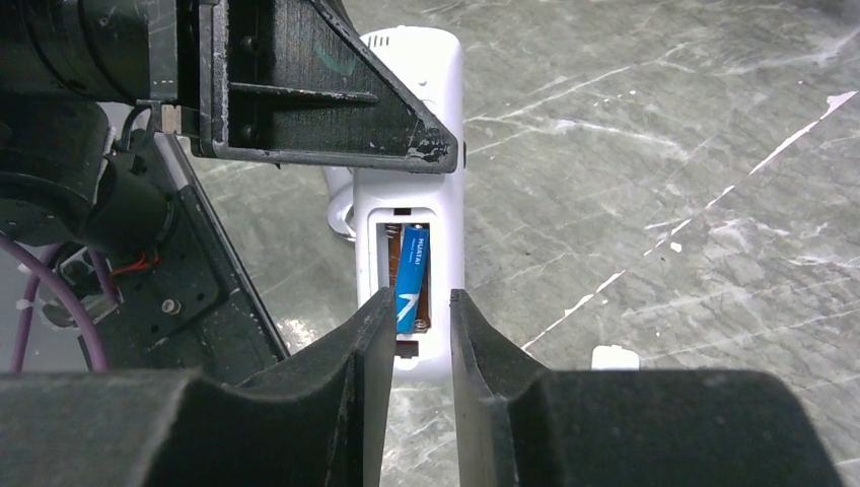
[INFO] the blue battery at x=416, y=235 z distance from camera: 17.0 centimeters.
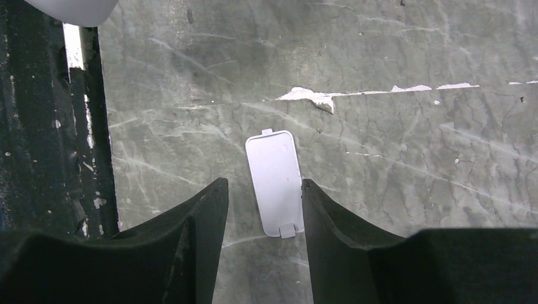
[INFO] the small white cover at x=271, y=153 z distance from camera: 16.1 centimeters.
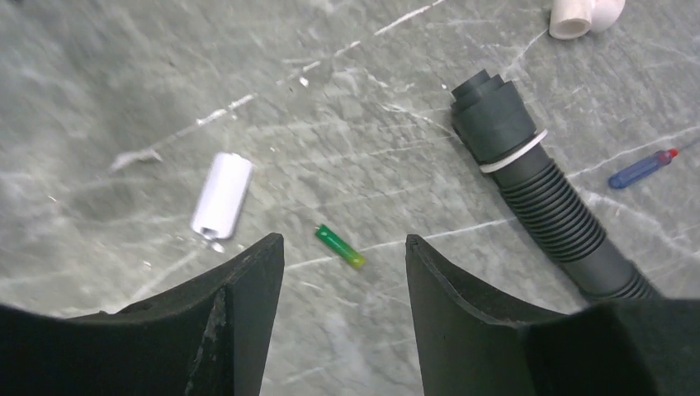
[INFO] the green battery at x=327, y=235 z distance from camera: 26.2 centimeters.
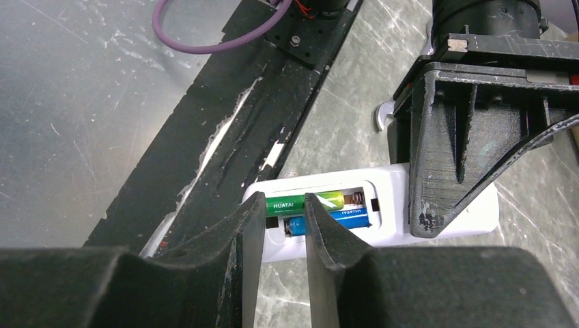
[INFO] the blue battery at x=352, y=219 z distance from camera: 15.6 centimeters.
